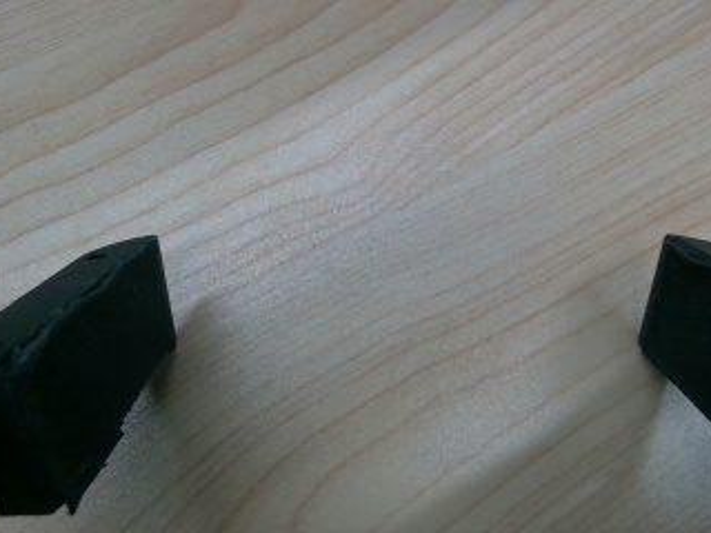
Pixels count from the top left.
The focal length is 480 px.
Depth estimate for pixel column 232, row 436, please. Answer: Approx. 3.6 in.
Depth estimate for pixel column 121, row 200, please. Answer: Approx. 4.4 in.
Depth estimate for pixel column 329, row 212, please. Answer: Approx. 4.3 in.
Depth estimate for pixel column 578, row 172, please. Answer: Approx. 4.4 in.
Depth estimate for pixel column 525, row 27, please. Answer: Approx. 5.0 in.
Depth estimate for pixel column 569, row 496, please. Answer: Approx. 3.4 in.
